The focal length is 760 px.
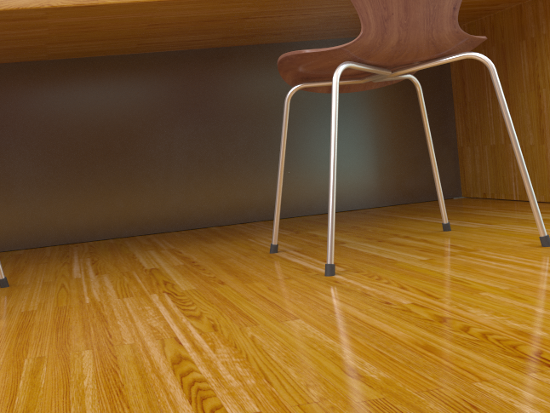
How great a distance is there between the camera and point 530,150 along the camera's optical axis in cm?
219

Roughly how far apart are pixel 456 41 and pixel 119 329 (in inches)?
31.6

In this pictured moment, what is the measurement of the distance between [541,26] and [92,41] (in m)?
1.20

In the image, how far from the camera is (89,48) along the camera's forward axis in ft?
6.86

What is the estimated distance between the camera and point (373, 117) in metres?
2.49

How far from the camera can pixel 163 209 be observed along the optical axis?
2.32m

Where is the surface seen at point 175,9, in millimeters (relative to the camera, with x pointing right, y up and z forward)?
(-224, 445, 1682)

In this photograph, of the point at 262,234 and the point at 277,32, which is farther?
the point at 277,32

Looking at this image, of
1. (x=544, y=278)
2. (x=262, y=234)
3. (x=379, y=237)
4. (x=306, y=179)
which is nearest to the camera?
(x=544, y=278)

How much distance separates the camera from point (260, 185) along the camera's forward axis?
240cm

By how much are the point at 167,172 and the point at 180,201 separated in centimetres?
10

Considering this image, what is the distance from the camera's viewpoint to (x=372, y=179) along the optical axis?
98.4 inches

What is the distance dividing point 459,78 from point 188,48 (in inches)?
35.2

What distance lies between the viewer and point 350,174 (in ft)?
8.12

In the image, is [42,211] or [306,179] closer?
[42,211]

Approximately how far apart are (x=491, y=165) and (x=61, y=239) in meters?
1.34

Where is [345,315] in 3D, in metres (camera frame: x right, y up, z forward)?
(0.09, -0.14, 0.98)

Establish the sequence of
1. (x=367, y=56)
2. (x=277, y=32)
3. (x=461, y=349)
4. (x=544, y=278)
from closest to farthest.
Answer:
(x=461, y=349) < (x=544, y=278) < (x=367, y=56) < (x=277, y=32)

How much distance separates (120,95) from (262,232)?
2.05ft

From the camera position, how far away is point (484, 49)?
2.35 meters

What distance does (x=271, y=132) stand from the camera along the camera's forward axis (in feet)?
7.87

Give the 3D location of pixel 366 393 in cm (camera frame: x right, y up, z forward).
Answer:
(8, -16, 67)

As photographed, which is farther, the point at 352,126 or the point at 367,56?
the point at 352,126
